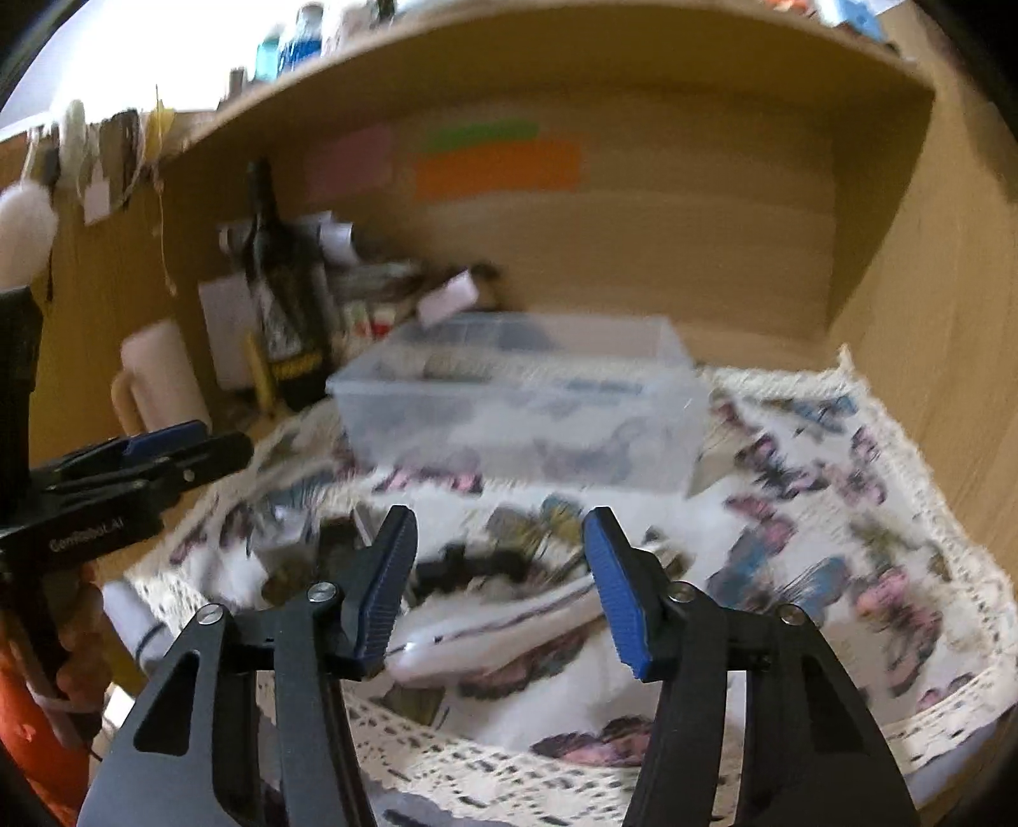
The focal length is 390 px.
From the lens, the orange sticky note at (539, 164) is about 37 cm away.
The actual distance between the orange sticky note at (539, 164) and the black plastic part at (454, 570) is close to 41 cm.
